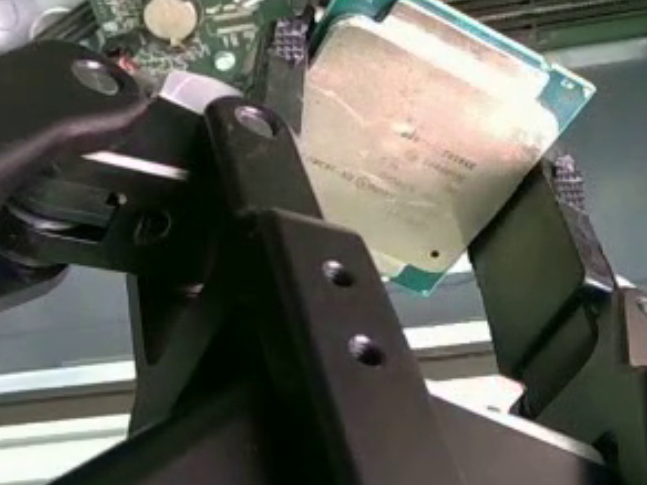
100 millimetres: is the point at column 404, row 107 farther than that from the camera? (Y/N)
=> Y
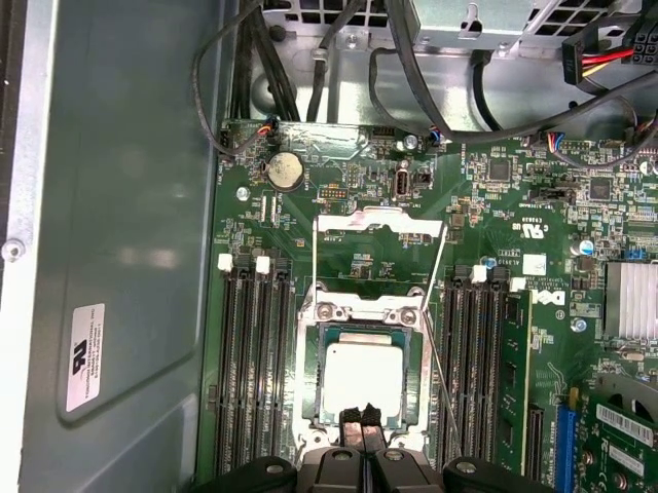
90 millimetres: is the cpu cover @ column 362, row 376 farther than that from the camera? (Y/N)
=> Y
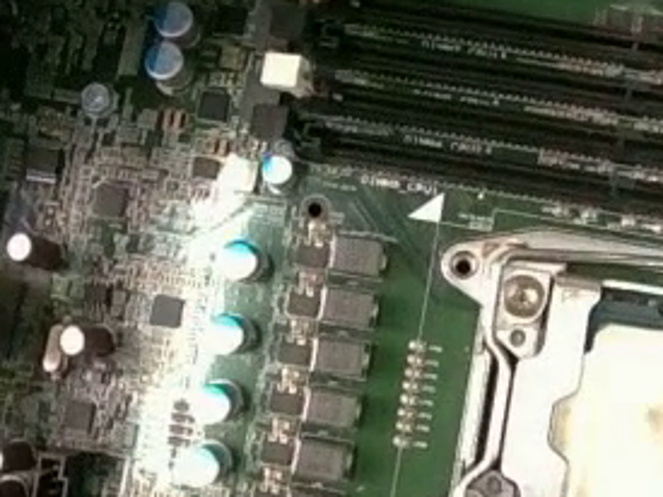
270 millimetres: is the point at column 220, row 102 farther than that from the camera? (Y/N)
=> N
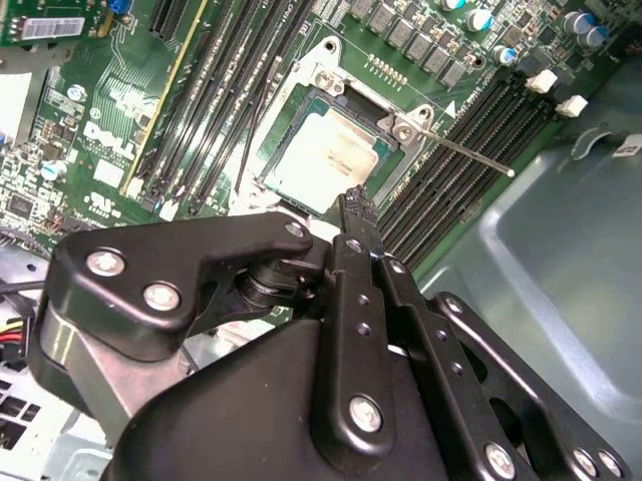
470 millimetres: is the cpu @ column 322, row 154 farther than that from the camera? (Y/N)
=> N
